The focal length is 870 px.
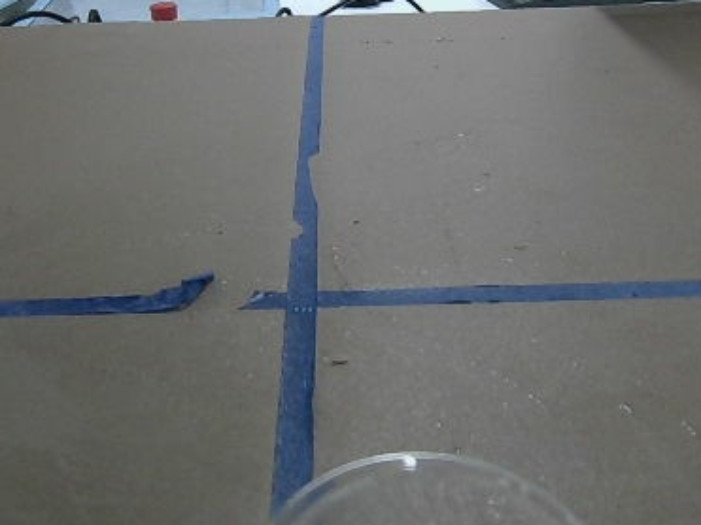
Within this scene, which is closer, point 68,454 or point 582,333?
point 68,454

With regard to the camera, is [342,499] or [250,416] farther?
[250,416]

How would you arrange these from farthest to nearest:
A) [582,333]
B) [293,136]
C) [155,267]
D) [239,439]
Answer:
[293,136]
[155,267]
[582,333]
[239,439]

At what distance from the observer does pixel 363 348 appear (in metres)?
0.281

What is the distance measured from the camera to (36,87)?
52.0 centimetres

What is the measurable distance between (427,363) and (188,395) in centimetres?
7.4

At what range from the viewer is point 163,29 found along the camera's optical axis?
634mm

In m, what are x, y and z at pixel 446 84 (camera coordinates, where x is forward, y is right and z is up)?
(0.509, 0.056, 0.105)

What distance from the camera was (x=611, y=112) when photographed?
1.518ft

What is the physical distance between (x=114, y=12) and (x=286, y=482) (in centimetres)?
87.5

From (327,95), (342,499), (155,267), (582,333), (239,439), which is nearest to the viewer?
(342,499)

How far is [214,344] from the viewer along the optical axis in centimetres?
28.4

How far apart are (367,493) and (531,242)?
0.487ft

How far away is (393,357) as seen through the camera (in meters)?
0.277

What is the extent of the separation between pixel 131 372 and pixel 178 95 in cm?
26.7

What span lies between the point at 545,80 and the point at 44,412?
361 millimetres

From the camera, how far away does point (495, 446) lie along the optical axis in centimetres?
24.1

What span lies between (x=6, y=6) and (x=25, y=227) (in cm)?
79.4

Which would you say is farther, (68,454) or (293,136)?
(293,136)

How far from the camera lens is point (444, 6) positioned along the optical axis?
1.098 metres

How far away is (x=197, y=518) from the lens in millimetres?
219

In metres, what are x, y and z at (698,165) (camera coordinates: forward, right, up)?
(0.402, 0.158, 0.045)

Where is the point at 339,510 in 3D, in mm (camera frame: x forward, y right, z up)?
(221, -3, -62)
